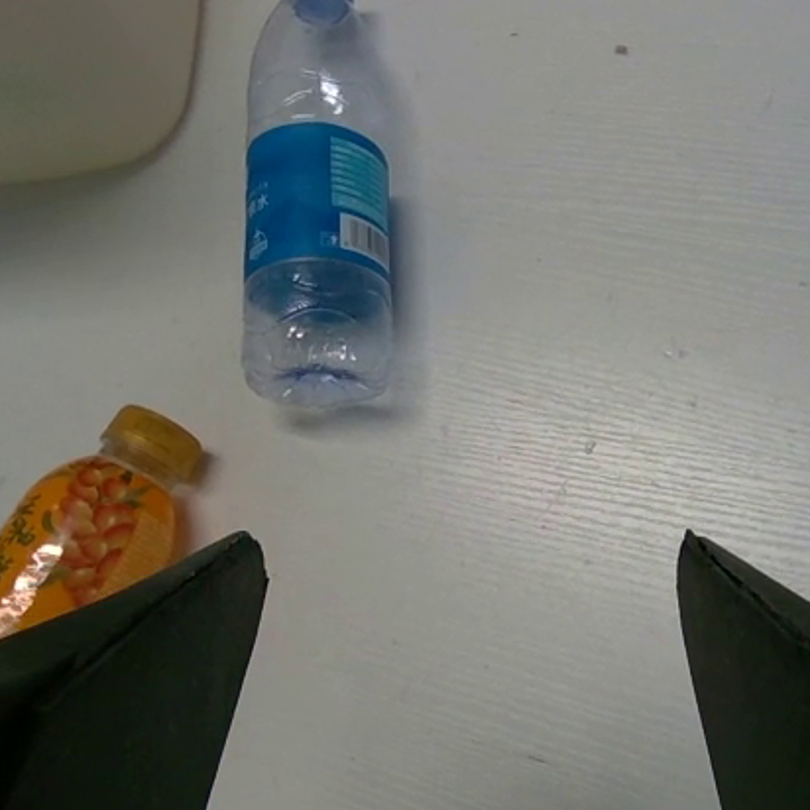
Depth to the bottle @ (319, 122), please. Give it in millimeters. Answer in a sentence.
The depth is 324 millimeters.
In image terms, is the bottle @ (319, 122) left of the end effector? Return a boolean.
True
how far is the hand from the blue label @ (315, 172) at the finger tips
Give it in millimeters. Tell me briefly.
roughly 229 millimeters
